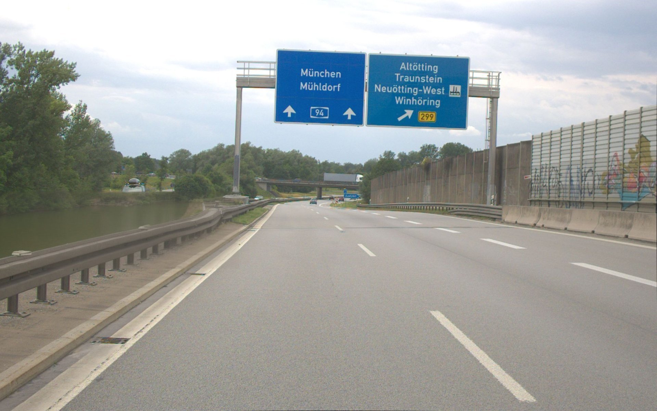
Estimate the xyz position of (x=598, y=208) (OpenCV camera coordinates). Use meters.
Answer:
(10.76, 0.28, 46.33)

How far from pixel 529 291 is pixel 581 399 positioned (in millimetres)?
9212

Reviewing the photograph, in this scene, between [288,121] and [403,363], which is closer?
[403,363]

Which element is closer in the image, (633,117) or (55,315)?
(55,315)

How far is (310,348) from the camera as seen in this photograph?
11249 millimetres

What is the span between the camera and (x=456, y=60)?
6856cm

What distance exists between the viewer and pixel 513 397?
877cm

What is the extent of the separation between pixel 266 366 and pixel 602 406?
308 centimetres

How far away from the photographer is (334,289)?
18.0m

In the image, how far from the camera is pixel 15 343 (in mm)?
10475

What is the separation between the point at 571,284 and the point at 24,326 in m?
10.6

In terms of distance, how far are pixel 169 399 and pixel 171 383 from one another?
64cm

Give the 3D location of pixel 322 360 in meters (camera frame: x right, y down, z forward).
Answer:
(-0.04, 1.43, 10.56)

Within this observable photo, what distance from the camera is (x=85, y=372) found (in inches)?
386

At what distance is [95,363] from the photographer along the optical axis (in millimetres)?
10219

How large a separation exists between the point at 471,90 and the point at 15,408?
62.0 metres

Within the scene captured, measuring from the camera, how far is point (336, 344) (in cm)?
1171

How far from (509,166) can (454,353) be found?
6035 centimetres

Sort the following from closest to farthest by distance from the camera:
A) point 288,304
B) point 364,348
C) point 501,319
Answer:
point 364,348 → point 501,319 → point 288,304

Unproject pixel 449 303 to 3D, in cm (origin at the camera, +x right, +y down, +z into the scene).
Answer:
(167, 138, 1586)

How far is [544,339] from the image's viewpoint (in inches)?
479

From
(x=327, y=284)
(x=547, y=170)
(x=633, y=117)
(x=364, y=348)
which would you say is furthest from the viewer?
(x=547, y=170)

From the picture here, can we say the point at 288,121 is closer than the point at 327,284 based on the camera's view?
No
